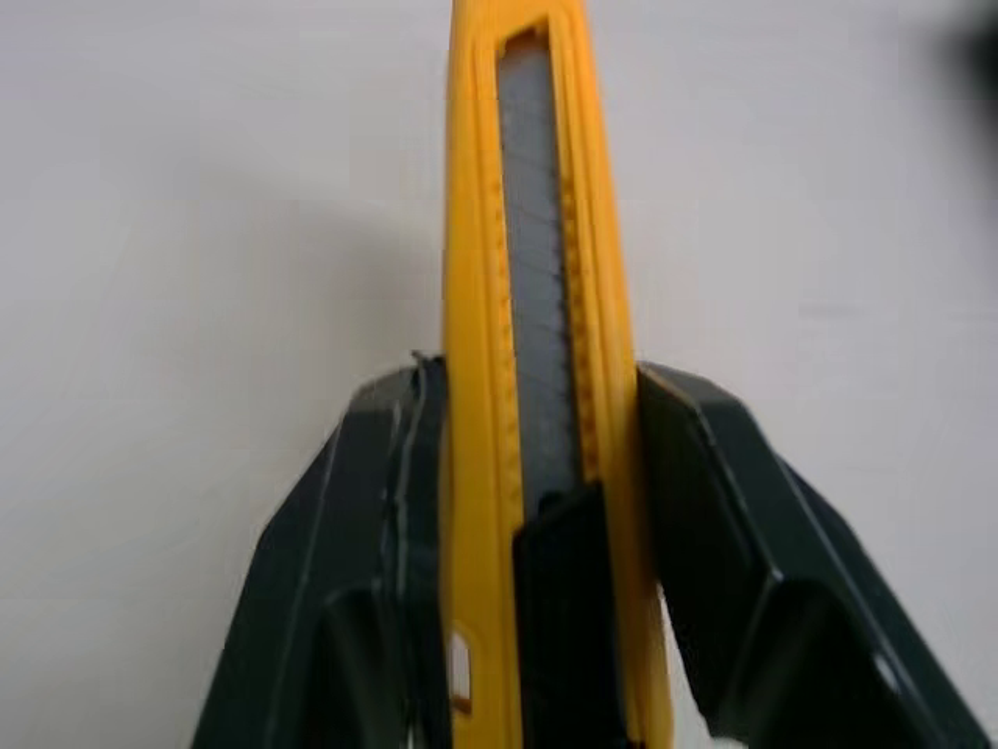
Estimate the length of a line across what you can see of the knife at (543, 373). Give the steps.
True size ~ 2.7 cm
Edges: (450, 378), (635, 370)
Size in pixels = sqrt((635 - 450)**2 + (378 - 370)**2) = 185 px
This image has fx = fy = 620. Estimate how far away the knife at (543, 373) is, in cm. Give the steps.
Distance from the camera = focal length * true size / size in pixels = 620 * 2.7 / 185 = 9.0 cm
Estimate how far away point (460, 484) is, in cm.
8.2
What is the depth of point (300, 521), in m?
0.062
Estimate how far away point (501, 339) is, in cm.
9.1
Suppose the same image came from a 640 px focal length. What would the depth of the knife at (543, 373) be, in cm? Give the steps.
Distance from the camera = focal length * true size / size in pixels = 640 * 2.7 / 185 = 9.3 cm
